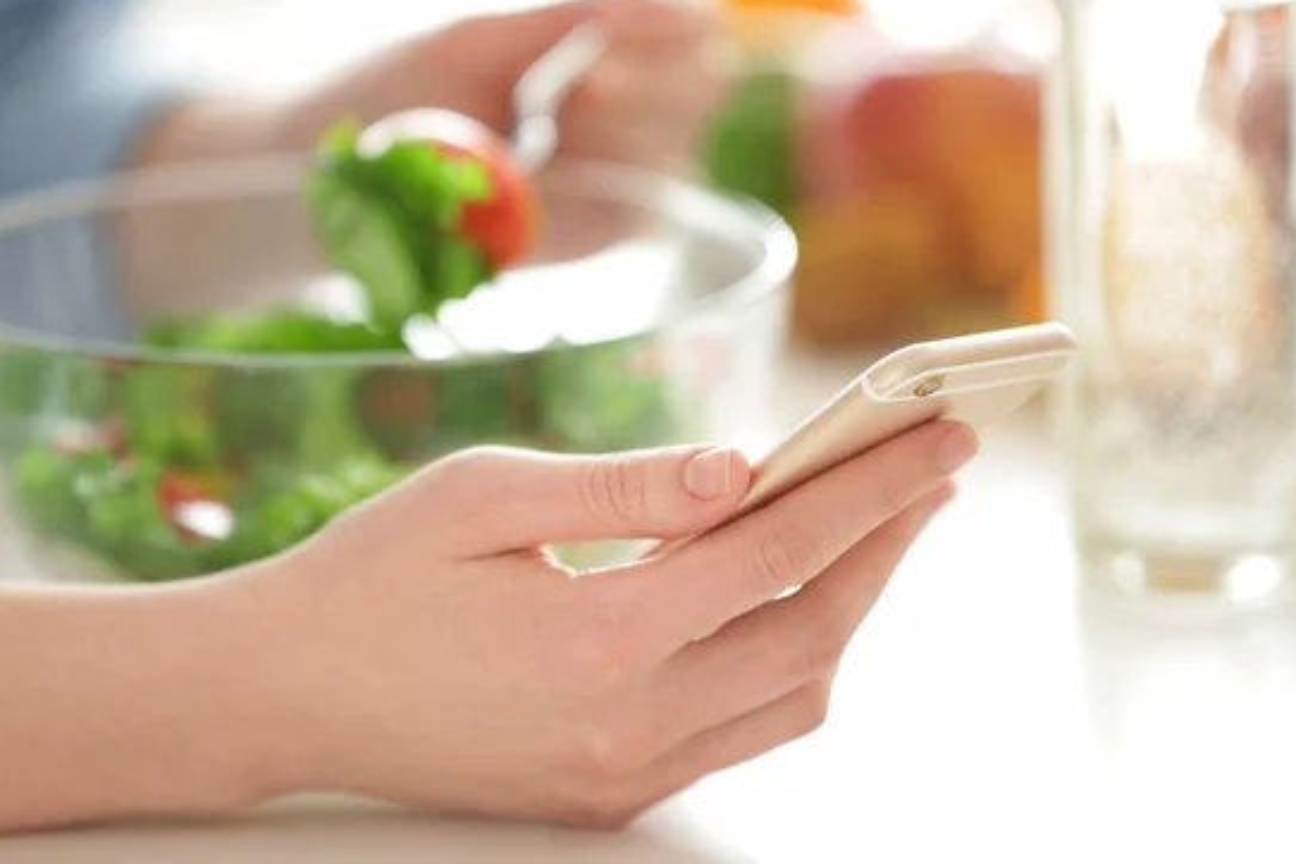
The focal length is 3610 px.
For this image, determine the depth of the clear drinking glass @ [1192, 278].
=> 85.0cm
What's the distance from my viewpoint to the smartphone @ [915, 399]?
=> 67.3cm
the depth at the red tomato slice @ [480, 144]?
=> 89.5cm
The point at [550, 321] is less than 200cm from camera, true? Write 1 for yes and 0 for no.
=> 1
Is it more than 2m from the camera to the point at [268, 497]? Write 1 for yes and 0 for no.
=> 0
